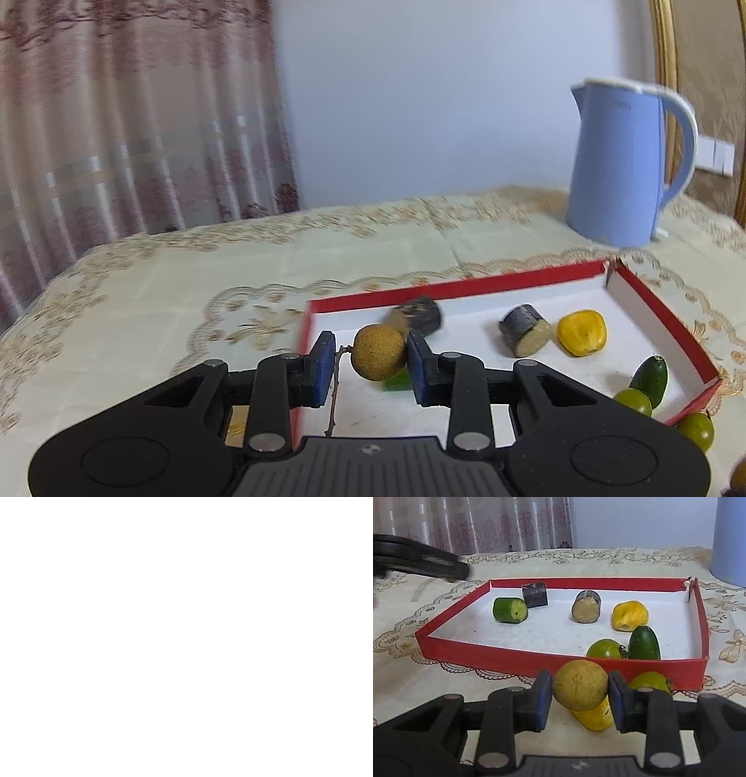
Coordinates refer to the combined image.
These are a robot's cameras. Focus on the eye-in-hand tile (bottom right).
**Question:** So how long's the green cylinder chunk at [510, 610]? Answer in centimetres.
**Answer:** 5

**Question:** How wide is the green cylinder chunk at [510, 610] where the fingers would close on it? Answer in centimetres.
**Answer:** 3

**Question:** Which one is more distant from the lens: the bigger smooth yellow-green round fruit at [580, 685] or the green cylinder chunk at [510, 610]?
**Answer:** green cylinder chunk

